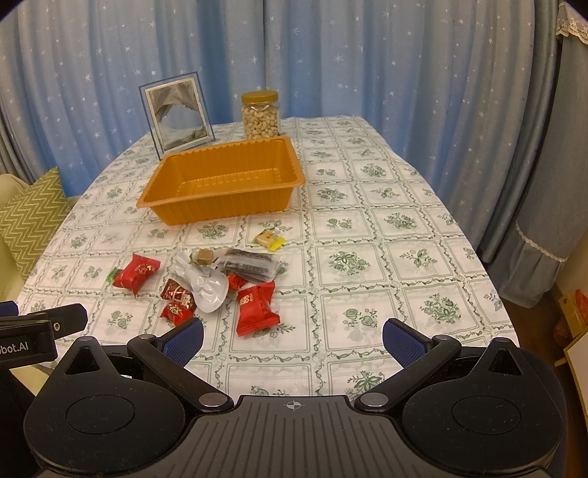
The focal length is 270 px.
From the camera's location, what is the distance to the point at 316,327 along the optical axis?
0.29 m

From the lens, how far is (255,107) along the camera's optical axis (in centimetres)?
59.8

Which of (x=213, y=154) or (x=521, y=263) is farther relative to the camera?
(x=521, y=263)

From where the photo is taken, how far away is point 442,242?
1.228 ft

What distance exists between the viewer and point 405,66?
2.568 ft

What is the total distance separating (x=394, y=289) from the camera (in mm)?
318

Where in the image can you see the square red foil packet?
(257, 307)

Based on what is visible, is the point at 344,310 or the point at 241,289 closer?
the point at 344,310

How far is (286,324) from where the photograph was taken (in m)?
0.29

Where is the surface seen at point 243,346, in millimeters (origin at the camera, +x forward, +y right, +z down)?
(276, -52, 97)

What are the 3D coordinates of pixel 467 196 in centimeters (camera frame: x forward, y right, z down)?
(117.9, 89.2, -29.4)

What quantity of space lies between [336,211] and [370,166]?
18.8 cm

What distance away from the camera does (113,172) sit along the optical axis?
0.64 metres

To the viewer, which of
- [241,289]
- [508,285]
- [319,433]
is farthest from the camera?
[508,285]

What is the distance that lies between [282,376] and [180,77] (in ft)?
2.43

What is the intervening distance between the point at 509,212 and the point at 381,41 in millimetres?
999

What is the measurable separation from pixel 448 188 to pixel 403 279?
113.3 centimetres

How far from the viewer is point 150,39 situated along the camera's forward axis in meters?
0.64
